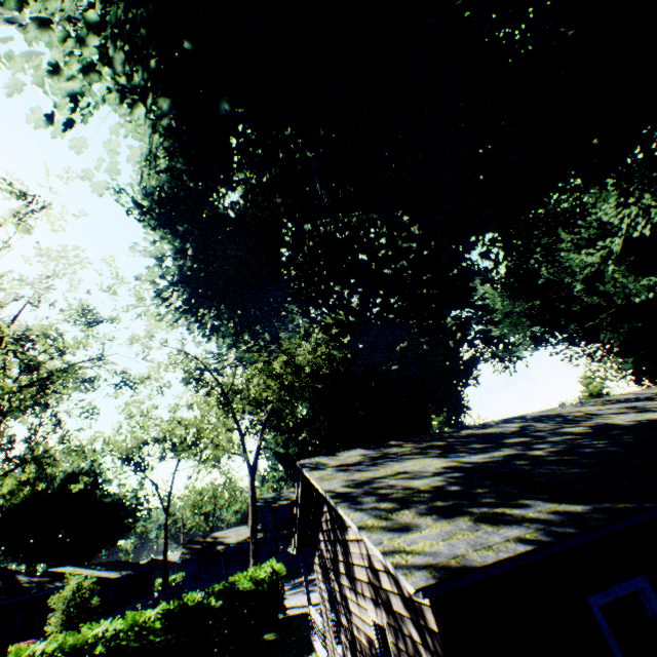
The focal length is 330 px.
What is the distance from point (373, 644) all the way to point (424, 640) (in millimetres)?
2929

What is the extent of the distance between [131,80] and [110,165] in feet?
13.5

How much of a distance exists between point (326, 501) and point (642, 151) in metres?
14.9

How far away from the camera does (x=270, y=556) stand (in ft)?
147

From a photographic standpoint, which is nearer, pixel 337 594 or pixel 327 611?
pixel 337 594

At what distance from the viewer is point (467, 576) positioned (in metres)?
3.05

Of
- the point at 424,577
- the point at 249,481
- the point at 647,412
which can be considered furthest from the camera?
the point at 249,481

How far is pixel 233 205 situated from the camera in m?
11.0

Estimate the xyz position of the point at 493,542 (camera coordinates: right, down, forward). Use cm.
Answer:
(169, 220, 338)

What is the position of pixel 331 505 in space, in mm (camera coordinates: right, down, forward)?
(66, 4553, 8445)

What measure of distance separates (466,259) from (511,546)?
558 inches

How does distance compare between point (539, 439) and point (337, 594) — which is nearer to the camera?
point (539, 439)

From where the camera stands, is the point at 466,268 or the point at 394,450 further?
the point at 394,450

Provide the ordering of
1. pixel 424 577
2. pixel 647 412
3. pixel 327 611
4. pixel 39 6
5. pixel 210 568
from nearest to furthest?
1. pixel 424 577
2. pixel 39 6
3. pixel 647 412
4. pixel 327 611
5. pixel 210 568

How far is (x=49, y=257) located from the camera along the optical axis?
55.9 feet

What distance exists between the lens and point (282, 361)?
28.2 metres

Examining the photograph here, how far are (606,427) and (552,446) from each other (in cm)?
201

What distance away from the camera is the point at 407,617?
14.9 ft

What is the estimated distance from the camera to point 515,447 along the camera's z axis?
7098 millimetres

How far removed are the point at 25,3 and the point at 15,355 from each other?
634 inches

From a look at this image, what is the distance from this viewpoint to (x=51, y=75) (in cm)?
442

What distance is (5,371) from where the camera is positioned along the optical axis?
17.2m

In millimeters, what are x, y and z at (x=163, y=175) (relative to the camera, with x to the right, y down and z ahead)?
(-3889, -3623, 7754)
